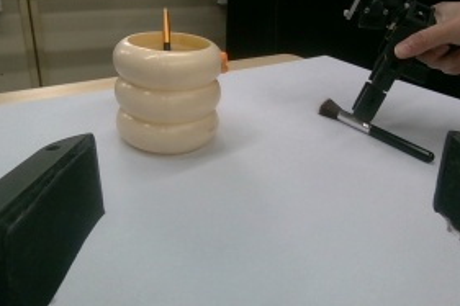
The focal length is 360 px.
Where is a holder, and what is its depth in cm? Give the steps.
Position in the image: (167, 95)
Edges: (115, 92), (220, 92)
Size in pixels = 220 - 115 = 105 px
Actual size ≈ 9.7 cm
Depth = focal length * actual size / size in pixels = 360 * 9.7 / 105 = 33.3 cm
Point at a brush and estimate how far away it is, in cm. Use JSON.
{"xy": [378, 133], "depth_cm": 40.8}
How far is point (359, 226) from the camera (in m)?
0.272
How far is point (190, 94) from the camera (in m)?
0.319
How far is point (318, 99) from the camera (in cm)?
51.3
